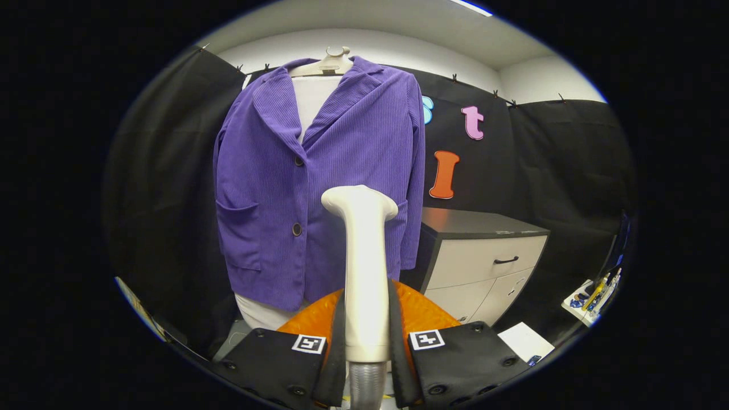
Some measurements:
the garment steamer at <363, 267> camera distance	12.4 cm
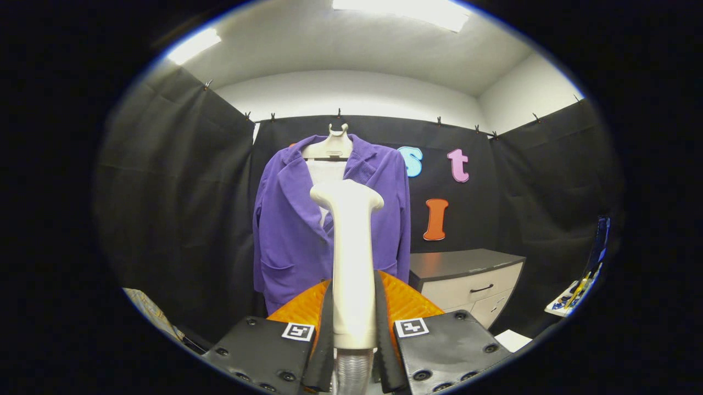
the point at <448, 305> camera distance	46.0 cm
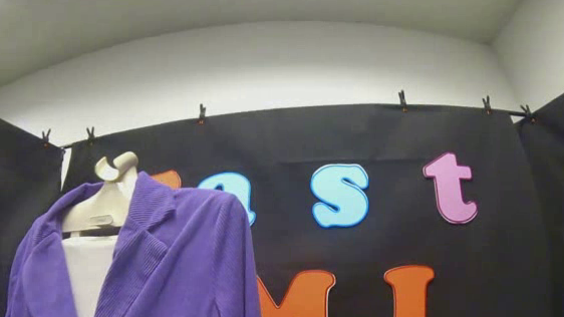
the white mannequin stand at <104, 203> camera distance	48.3 cm
